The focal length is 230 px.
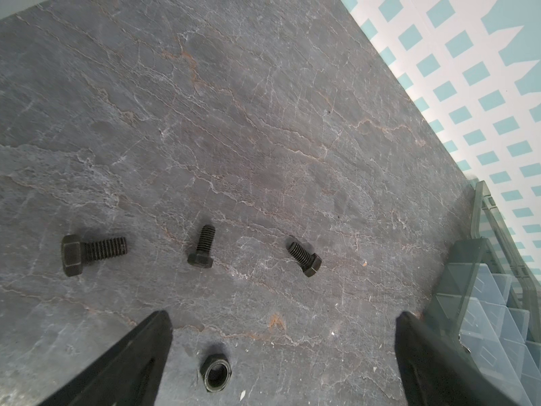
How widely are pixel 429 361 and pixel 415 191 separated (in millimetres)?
374

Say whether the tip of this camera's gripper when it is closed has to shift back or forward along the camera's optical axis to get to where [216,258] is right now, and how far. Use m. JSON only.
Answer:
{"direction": "forward", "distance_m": 0.112}

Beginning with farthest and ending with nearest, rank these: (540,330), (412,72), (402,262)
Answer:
1. (540,330)
2. (412,72)
3. (402,262)

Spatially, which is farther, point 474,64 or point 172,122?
point 474,64

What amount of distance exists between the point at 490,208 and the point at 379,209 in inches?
15.38

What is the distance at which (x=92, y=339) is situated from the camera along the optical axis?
0.16 metres

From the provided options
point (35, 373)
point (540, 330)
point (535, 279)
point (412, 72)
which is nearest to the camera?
point (35, 373)

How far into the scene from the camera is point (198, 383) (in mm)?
184

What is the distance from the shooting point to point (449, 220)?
1.364 ft

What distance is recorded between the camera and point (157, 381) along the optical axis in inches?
3.62

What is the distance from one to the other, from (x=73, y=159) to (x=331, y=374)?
0.971 ft

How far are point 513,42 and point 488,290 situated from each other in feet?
1.20

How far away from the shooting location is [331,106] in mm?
315

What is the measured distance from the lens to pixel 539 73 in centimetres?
34.1

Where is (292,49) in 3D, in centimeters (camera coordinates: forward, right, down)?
(29.9, 3.1, -19.4)

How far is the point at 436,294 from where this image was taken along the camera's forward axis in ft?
1.11

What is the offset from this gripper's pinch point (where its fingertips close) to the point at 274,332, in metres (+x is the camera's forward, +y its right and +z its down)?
(0.125, 0.001, 0.067)

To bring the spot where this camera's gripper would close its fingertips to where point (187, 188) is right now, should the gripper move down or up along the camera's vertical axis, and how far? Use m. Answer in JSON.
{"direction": "up", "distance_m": 0.061}

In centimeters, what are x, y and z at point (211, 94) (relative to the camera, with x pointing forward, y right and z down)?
(23.2, -6.0, -10.4)

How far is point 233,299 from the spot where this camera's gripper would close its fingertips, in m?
0.12

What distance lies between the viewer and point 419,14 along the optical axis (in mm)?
364

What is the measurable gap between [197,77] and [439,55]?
433 mm

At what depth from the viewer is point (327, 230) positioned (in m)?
0.27

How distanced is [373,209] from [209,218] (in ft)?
0.75

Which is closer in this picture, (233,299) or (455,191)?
(233,299)

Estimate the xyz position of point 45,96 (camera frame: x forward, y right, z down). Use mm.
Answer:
(170, -164, -73)
